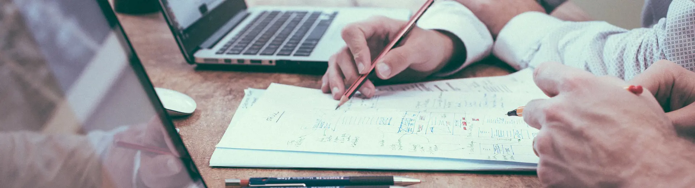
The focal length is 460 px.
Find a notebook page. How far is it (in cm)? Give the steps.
Position in the image: (391, 125)
Opposite edges: (232, 128), (535, 131)
Span in the image = sqrt((535 - 232)^2 + (131 - 128)^2) = 303 px
Actual span: about 26.1 cm
Distance from the camera = focal length * actual span / span in the image = 460 * 26.1 / 303 = 39.6 cm
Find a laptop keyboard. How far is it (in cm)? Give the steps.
Position in the image: (279, 33)
Opposite edges: (215, 52), (335, 17)
Span in the image = sqrt((335 - 215)^2 + (52 - 17)^2) = 125 px
Actual span: about 15.9 cm
Distance from the camera = focal length * actual span / span in the image = 460 * 15.9 / 125 = 58.5 cm
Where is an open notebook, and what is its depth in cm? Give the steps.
Position in the image: (396, 162)
Opposite edges: (215, 150), (540, 95)
Span in the image = sqrt((540 - 215)^2 + (150 - 95)^2) = 330 px
Actual span: about 26.4 cm
Distance from the camera = focal length * actual span / span in the image = 460 * 26.4 / 330 = 36.8 cm
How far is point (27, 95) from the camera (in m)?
0.228
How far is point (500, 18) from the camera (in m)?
0.588
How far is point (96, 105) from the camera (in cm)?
25.5
